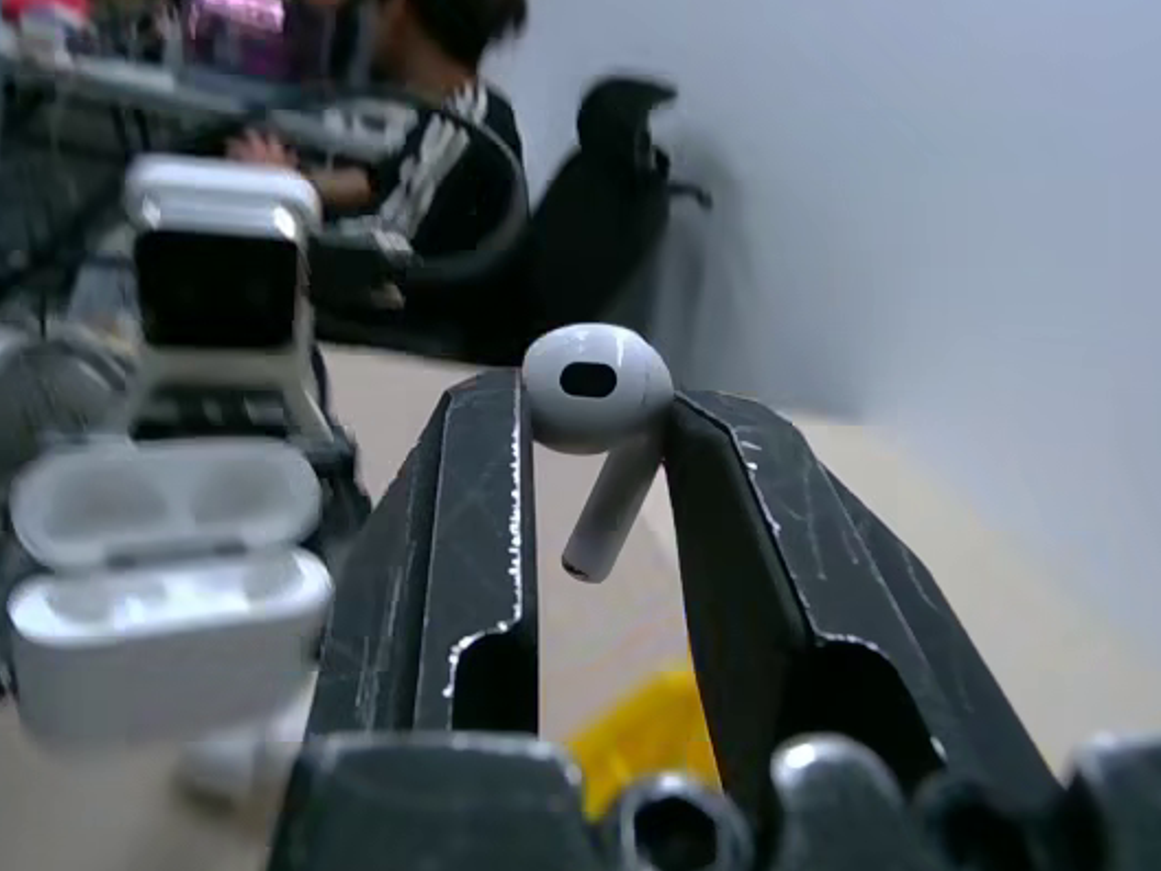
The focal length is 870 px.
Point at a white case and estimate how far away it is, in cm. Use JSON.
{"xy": [174, 617], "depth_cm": 13.6}
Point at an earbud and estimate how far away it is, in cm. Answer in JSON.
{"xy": [598, 387], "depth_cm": 9.7}
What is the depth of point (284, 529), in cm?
15.5
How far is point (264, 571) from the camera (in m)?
0.148
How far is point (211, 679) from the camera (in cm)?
14.1
